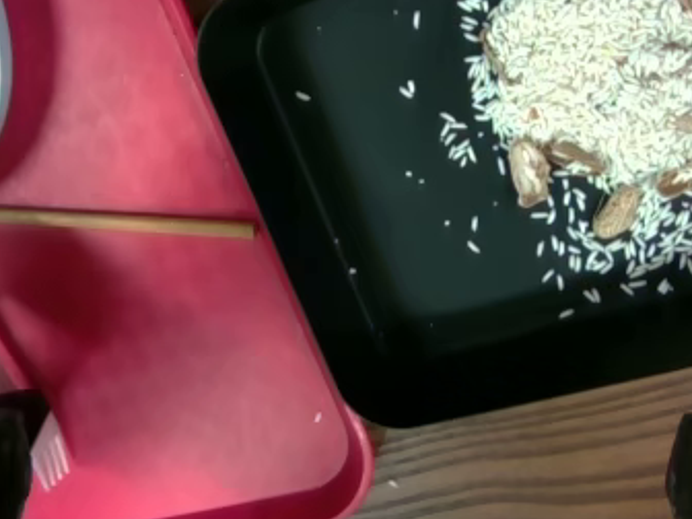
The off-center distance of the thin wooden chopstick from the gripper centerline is 7 inches left.
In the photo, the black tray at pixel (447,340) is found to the right of the gripper.
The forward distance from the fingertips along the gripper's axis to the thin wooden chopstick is 9 inches.
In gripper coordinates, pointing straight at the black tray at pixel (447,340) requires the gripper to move down.
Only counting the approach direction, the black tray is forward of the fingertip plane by 7 inches.
